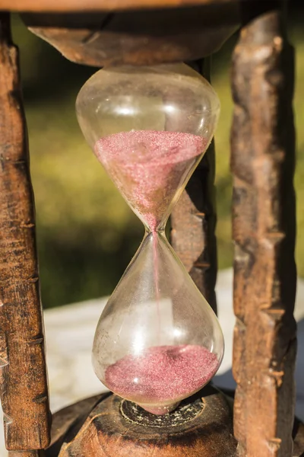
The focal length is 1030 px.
From end to end, how long is the pink sand in lower bulb at pixel column 161, row 375? Roughly is fine. Use a full sentence. -> The overall length of the pink sand in lower bulb at pixel column 161, row 375 works out to 4 centimeters.
How long is the hourglass please? Roughly is fine. Use a full sentence. -> The overall length of the hourglass works out to 12 centimeters.
